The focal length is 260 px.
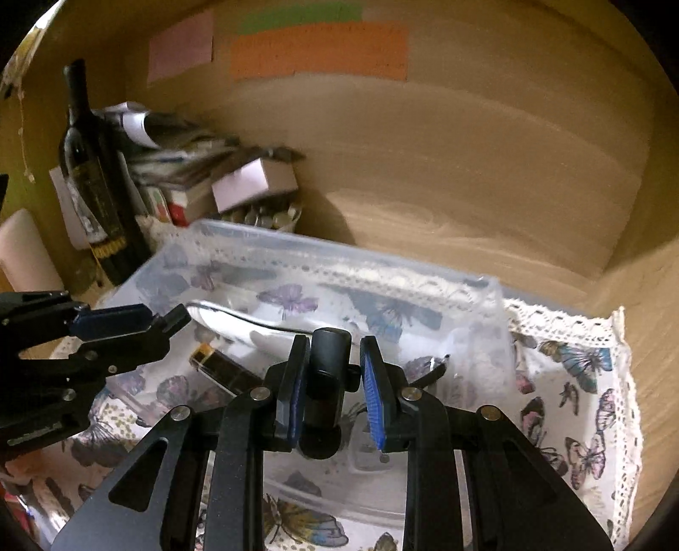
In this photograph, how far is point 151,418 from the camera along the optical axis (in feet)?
0.47

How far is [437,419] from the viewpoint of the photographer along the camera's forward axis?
66mm

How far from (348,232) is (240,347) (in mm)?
198

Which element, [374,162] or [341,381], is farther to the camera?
[374,162]

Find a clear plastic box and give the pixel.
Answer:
(492, 296)

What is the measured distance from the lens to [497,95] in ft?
0.55

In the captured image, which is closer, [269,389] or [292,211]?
[269,389]

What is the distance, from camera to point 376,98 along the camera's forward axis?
21.6cm

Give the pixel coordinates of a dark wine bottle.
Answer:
(90, 177)

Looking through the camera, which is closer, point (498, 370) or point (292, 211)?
point (498, 370)

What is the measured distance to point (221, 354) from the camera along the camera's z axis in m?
0.18

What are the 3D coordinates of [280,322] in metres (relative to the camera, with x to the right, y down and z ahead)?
(-0.046, 0.037, 0.225)

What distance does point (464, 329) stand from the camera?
0.21m

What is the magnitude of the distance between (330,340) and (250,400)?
0.05m

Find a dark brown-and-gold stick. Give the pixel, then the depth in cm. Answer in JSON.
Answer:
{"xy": [220, 367], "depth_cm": 17.3}

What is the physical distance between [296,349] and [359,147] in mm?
234

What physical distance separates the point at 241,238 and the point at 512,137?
0.28 meters

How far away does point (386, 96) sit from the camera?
211 mm

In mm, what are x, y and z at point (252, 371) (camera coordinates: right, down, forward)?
(-61, 69, 185)

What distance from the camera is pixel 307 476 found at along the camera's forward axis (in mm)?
131
